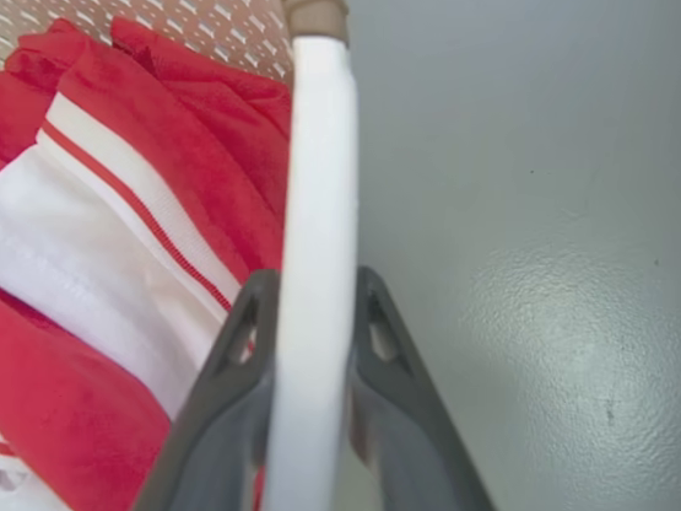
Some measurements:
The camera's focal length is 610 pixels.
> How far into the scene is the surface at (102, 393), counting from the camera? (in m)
0.164 metres
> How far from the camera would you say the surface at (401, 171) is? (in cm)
28.2 centimetres
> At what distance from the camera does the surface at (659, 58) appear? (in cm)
26.7 centimetres
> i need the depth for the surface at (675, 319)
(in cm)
25.7 centimetres
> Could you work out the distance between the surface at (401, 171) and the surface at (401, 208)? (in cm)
1.7 centimetres
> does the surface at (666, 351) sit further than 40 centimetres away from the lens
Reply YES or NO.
NO
